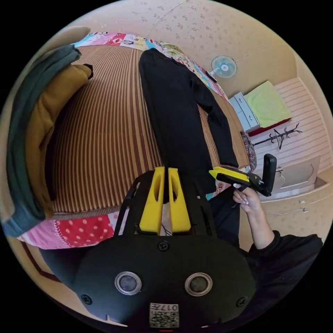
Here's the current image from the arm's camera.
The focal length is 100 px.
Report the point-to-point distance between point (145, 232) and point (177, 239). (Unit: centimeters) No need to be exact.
2 cm
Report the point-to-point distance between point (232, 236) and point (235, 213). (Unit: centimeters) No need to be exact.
11 cm
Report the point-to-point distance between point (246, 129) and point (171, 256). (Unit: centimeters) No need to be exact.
246 cm
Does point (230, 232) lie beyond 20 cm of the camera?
Yes
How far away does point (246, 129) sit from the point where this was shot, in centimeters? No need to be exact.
158 cm
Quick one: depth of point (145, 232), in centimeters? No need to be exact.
6 cm
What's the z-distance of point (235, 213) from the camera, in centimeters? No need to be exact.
39 cm
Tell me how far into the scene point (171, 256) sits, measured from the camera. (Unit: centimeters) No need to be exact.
4 cm
